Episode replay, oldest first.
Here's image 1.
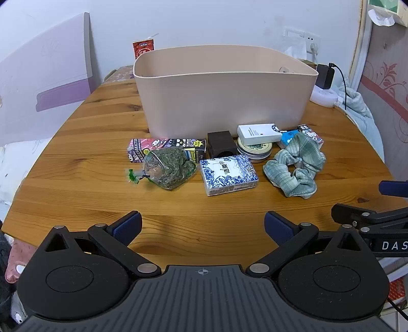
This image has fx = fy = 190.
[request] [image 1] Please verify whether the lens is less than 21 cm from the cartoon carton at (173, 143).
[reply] no
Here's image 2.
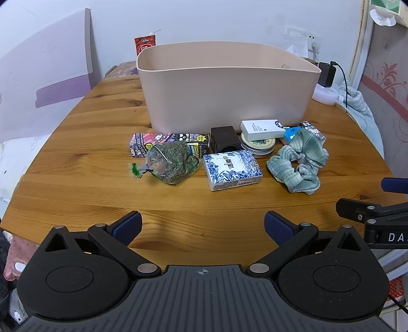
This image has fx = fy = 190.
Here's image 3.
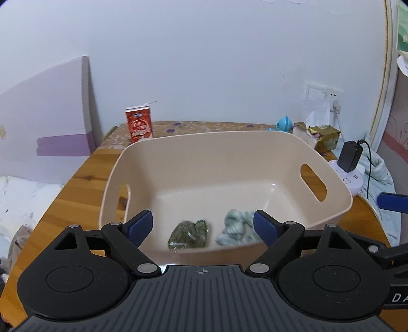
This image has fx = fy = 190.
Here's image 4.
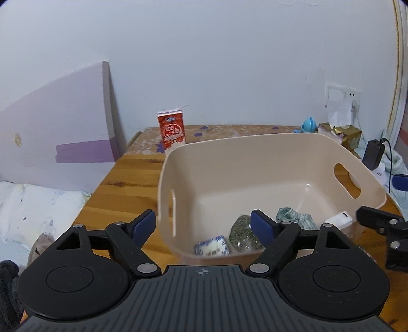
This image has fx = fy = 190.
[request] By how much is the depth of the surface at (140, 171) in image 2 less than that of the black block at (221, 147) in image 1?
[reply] 4.8 cm
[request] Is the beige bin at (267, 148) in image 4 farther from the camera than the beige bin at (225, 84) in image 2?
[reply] yes
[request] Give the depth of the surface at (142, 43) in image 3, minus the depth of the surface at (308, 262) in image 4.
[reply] 45.1 cm
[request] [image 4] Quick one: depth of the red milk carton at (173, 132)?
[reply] 43.3 cm
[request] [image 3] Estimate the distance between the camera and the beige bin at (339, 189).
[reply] 20.9 cm
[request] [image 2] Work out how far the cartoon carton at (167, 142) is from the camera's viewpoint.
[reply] 24.5 cm
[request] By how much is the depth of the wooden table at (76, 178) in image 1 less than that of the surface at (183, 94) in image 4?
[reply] 37.3 cm
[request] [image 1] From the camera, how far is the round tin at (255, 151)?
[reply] 25.7 cm
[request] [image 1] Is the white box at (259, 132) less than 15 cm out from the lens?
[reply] no
